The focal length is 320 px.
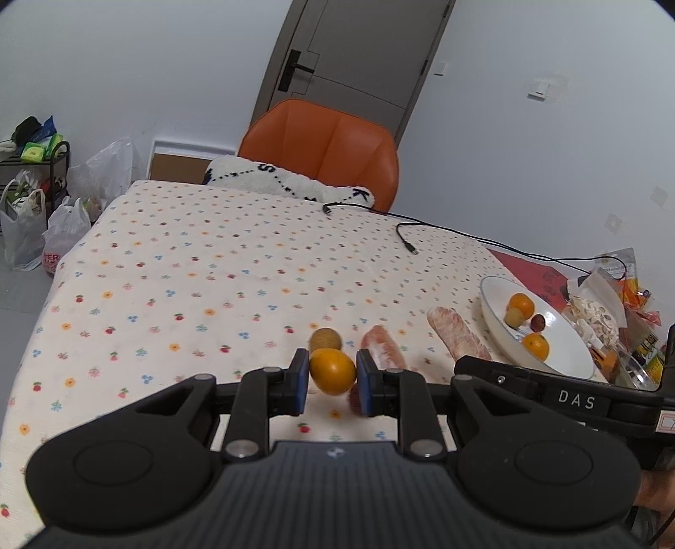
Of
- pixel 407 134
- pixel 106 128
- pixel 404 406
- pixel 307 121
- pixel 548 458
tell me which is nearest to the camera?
pixel 548 458

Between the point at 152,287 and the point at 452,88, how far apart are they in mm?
1710

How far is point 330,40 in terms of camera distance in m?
1.281

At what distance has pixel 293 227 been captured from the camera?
1.380 feet

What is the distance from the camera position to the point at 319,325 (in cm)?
27.2

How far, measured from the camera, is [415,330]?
31.3cm

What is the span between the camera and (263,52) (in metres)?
1.235

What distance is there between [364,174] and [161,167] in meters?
1.072

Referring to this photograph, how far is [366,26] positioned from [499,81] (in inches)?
30.04

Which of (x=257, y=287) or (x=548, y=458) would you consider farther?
(x=257, y=287)

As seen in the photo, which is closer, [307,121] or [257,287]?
[257,287]

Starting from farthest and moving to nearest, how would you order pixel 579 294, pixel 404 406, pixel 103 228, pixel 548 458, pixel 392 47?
pixel 392 47 > pixel 579 294 > pixel 103 228 > pixel 404 406 > pixel 548 458

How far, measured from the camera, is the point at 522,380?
0.139 m

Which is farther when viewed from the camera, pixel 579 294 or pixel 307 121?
pixel 307 121

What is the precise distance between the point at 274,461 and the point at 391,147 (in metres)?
0.952

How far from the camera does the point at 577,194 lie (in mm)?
818

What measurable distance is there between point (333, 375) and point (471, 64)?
1.735 meters

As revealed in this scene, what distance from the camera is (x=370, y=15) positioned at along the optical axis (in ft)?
4.044

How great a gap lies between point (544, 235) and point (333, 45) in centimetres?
136.0

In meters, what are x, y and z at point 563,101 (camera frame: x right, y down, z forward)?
(0.872, -0.688, 0.812)

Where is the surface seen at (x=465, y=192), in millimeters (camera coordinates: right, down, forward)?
(594, -410, 1311)

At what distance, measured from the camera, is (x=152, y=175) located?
132.4 cm

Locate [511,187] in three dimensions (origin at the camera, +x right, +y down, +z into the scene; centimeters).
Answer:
(70.7, -38.0, 108.4)
